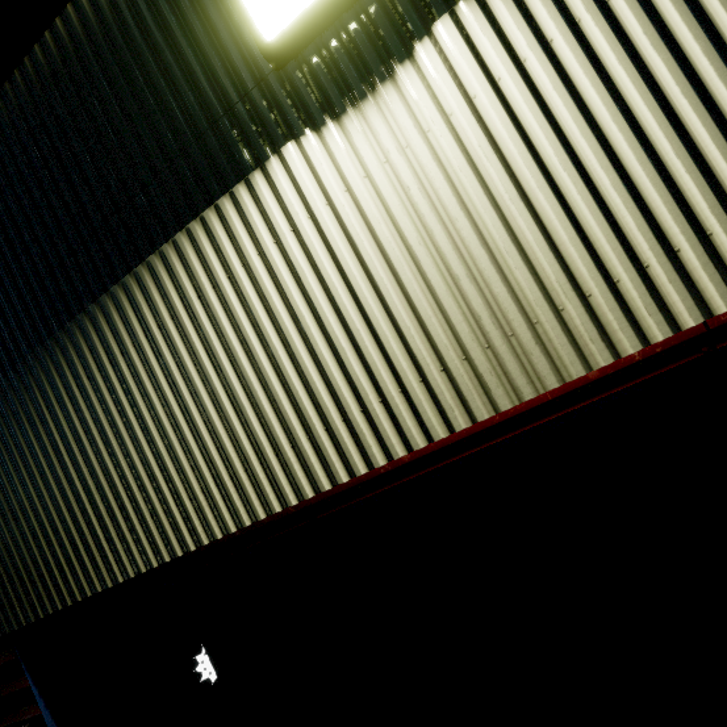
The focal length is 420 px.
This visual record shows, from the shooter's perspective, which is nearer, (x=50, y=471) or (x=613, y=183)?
(x=613, y=183)

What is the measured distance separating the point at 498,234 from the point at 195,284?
1.20m

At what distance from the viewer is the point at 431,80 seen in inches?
54.7

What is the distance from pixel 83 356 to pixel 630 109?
2.34 m

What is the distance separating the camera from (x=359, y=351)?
60.7 inches

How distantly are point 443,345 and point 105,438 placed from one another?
5.39 ft

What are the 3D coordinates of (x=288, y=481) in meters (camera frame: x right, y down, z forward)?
(-0.30, 0.48, 1.68)

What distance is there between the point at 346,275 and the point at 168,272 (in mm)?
810

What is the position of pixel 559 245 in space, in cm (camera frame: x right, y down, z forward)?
(60, -36, 131)

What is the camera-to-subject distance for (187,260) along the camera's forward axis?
5.73 feet

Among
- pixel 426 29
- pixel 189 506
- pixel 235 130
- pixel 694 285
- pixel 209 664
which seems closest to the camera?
pixel 694 285

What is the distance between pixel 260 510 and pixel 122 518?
78 cm

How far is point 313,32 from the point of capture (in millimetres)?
1471

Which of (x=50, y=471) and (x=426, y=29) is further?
(x=50, y=471)

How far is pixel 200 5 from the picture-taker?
5.35ft

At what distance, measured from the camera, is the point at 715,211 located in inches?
46.7

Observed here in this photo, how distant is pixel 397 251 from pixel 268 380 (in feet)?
2.31

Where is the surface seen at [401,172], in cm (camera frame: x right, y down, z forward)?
(13, -65, 144)

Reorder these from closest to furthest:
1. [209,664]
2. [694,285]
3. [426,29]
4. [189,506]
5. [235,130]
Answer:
[694,285], [426,29], [235,130], [189,506], [209,664]

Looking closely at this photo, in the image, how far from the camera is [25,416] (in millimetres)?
2135

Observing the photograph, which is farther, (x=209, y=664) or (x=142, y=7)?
(x=209, y=664)

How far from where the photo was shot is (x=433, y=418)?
58.1 inches

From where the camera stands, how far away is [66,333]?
2.00 metres
